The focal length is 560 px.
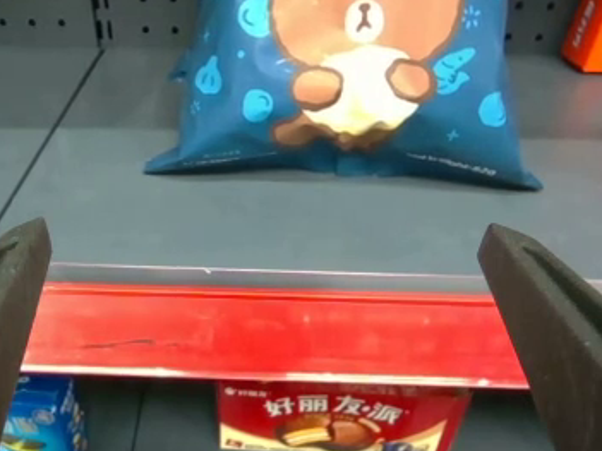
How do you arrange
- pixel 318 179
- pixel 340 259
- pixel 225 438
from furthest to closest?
pixel 225 438, pixel 318 179, pixel 340 259

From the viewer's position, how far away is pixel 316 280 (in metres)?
0.250

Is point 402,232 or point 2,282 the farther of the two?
point 402,232

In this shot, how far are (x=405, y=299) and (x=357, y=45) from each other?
0.132 m

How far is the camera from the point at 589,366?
0.091 m

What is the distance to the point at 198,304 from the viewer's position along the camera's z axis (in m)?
0.240

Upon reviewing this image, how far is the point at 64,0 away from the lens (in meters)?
0.452

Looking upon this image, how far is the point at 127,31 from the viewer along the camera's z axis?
474mm

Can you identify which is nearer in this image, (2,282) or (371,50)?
(2,282)

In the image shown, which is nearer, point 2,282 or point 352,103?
point 2,282

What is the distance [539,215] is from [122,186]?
218mm

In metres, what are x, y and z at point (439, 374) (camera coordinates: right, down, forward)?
(0.061, 0.068, 0.260)

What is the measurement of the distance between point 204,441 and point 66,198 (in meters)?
0.457

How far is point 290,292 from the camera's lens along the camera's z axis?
9.66 inches

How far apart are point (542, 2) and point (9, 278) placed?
0.521 metres

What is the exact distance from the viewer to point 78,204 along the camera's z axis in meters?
0.276

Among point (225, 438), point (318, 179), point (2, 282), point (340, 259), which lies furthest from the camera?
point (225, 438)

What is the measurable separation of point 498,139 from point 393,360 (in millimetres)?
126

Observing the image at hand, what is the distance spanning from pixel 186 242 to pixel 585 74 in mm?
387

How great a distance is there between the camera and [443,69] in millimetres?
297

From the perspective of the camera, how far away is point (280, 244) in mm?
263

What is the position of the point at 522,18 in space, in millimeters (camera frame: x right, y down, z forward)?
(184, -175, 514)

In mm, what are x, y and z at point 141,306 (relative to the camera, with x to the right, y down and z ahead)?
(-70, 35, 237)
